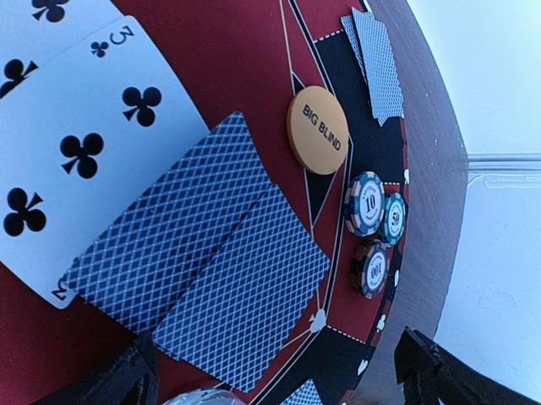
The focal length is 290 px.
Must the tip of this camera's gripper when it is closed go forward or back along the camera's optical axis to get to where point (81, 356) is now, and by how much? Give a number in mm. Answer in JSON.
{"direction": "back", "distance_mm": 18}

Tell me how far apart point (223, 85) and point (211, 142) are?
26 millimetres

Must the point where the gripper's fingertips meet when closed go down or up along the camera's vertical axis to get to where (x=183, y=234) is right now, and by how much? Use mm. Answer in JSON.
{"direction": "up", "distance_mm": 42}

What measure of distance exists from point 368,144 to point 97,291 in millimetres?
178

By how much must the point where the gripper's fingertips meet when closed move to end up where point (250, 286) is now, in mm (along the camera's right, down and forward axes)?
(-12, -17, 29)

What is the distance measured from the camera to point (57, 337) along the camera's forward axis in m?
0.07

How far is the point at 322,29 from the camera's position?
155mm

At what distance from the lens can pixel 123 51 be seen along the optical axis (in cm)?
7.9

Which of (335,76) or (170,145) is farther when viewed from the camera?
(335,76)

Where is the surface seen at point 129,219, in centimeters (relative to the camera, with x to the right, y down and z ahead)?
(-4.8, 0.7, 8.6)

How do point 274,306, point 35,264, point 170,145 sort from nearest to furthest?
point 35,264 < point 170,145 < point 274,306

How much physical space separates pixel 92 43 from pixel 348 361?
0.24 m

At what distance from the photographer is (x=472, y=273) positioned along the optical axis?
431 mm

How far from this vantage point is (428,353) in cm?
7.1

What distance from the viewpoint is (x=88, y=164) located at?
75 mm

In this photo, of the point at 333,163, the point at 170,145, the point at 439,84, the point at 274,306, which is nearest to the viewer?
the point at 170,145

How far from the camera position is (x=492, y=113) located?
38.7 centimetres

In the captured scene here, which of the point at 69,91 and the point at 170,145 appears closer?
the point at 69,91

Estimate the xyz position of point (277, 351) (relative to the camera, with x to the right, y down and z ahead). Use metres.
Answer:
(0.002, 0.078, 0.134)

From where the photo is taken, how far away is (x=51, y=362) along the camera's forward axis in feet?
0.22

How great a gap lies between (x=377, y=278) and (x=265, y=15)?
0.581 ft

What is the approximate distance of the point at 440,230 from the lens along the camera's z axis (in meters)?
0.33

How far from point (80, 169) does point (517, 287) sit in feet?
1.91

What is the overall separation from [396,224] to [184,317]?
17.0 cm

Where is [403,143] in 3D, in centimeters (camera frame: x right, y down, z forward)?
(11.3, -5.0, 23.1)

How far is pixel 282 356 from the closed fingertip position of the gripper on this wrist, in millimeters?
58

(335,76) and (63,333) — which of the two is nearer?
(63,333)
